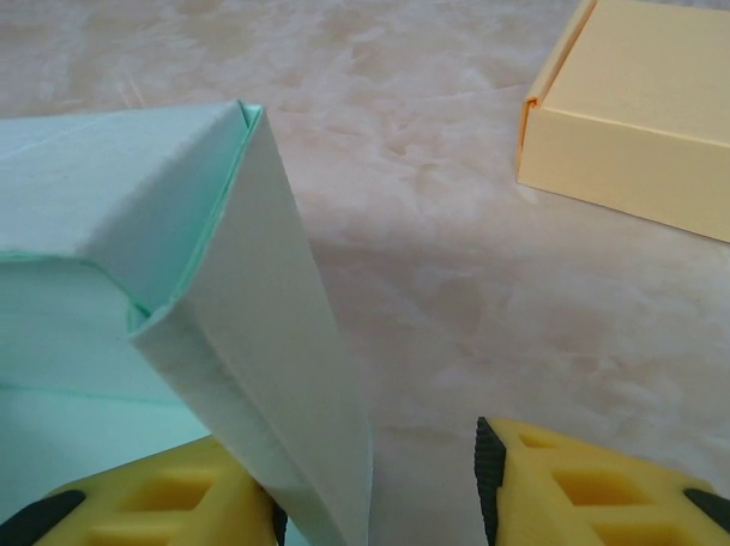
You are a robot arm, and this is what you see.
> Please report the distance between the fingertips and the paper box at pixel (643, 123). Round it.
6 in
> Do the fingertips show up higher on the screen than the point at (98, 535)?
yes
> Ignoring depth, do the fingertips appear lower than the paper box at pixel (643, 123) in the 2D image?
yes
